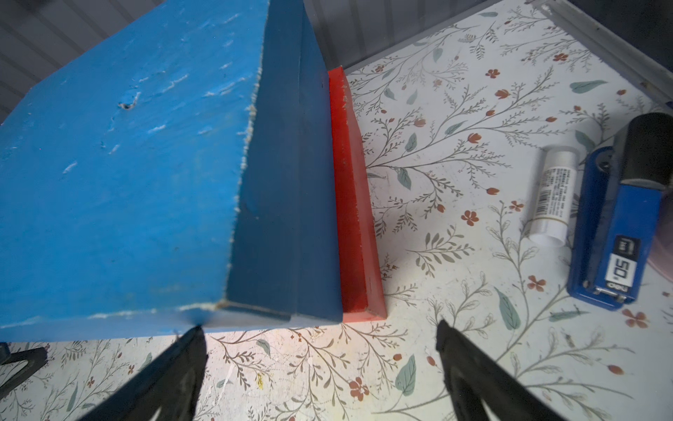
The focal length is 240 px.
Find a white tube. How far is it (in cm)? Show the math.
Location: (559, 173)
Edges: (545, 246), (563, 146)
Apparent size = √((563 − 545)² + (246 − 146)²) = 102 px
Physical size ≈ 9.9 cm
Depth = focal length × physical size / apparent size = 240 × 9.9 / 102 = 23.3 cm
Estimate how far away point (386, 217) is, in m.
0.306
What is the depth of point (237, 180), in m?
0.081
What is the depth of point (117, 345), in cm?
37.6
